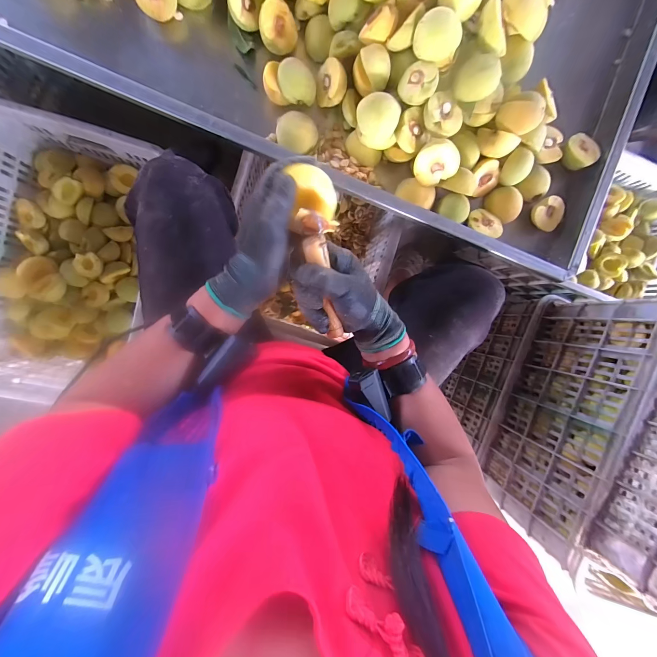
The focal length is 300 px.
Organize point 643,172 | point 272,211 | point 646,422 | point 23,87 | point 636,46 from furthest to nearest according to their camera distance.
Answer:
1. point 643,172
2. point 23,87
3. point 636,46
4. point 646,422
5. point 272,211

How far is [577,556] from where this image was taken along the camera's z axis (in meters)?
0.46

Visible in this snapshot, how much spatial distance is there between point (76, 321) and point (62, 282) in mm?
104

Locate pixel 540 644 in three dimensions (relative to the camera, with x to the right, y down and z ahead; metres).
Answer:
(0.127, 0.189, 0.179)

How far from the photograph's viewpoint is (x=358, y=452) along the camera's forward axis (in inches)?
9.69

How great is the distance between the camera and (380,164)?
0.51m

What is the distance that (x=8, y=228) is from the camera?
643 mm

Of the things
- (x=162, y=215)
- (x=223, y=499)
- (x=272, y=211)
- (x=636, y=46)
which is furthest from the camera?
(x=636, y=46)

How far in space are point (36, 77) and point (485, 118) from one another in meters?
0.95

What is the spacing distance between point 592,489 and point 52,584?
0.66 metres

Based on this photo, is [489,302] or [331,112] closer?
[489,302]

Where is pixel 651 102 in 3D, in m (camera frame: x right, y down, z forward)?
(0.747, -0.521, 0.693)

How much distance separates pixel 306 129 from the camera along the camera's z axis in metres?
0.47

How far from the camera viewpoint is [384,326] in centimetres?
33.9

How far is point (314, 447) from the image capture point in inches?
9.79

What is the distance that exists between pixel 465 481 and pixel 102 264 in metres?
0.77

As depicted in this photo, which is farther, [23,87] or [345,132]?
[23,87]

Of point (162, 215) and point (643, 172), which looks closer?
point (162, 215)

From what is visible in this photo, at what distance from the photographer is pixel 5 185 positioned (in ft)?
2.02

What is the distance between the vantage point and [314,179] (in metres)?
0.28

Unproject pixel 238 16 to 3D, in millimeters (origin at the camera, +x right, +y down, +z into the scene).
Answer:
(-134, -466, 447)

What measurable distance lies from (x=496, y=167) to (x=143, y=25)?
0.60 m

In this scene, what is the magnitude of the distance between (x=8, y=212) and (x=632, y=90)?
1.24 metres
